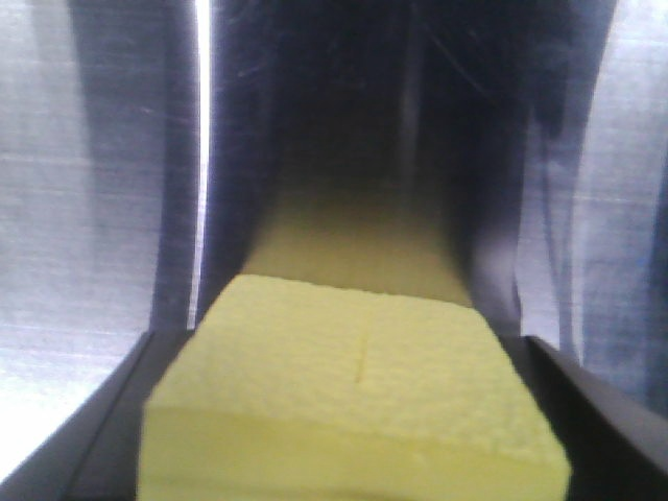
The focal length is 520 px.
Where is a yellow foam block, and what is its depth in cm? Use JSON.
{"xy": [307, 391], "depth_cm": 7.2}
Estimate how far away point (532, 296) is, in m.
0.124
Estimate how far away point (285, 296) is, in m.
0.110
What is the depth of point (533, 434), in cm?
6.9
